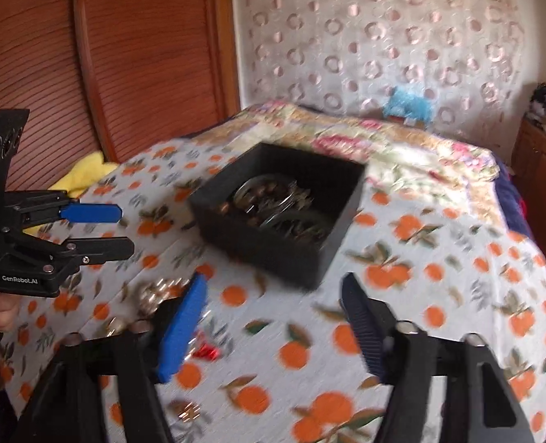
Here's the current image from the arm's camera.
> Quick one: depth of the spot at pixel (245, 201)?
It's about 10.2 in away.
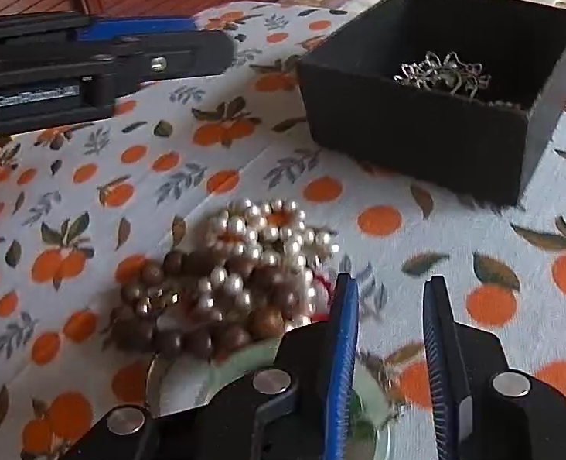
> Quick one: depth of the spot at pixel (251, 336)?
It's about 7.2 in away.
